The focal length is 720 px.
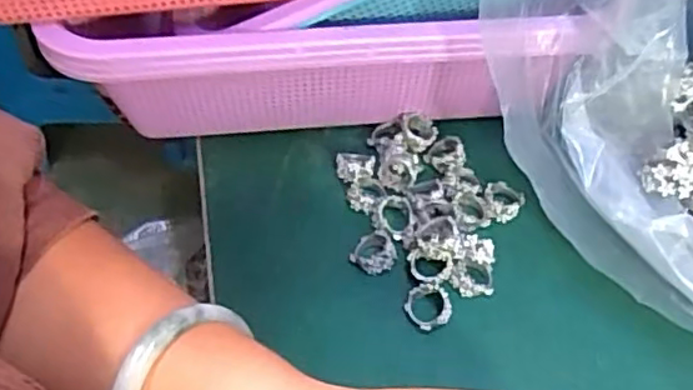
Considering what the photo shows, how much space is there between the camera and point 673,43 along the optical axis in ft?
1.135

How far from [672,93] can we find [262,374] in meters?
0.252

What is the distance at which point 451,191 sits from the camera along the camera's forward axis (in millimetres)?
395

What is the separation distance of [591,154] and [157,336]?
21.5cm

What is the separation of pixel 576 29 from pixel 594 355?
16.0cm

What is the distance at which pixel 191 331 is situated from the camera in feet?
0.832

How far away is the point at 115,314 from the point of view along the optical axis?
0.859 feet

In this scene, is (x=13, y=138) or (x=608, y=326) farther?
(x=608, y=326)

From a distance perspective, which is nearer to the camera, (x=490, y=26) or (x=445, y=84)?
(x=490, y=26)

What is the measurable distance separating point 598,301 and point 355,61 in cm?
17.3

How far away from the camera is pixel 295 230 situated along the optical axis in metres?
0.387

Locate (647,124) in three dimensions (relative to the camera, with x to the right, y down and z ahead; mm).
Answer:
(159, -37, 375)

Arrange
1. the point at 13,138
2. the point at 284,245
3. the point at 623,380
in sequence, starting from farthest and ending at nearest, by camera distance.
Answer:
the point at 284,245, the point at 623,380, the point at 13,138

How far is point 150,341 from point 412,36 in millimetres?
192

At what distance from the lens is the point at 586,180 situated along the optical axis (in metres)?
0.339

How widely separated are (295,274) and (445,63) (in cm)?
13.1

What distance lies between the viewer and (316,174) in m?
0.412

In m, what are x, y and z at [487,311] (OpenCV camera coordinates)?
(0.072, 0.060, 0.359)

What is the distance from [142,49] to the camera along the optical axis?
344 millimetres

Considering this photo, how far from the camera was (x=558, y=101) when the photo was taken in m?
0.345

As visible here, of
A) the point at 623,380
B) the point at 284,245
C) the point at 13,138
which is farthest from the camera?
the point at 284,245

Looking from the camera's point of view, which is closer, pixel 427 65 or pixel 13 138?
pixel 13 138

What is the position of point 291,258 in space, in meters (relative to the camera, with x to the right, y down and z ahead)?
(-0.028, 0.033, 0.375)
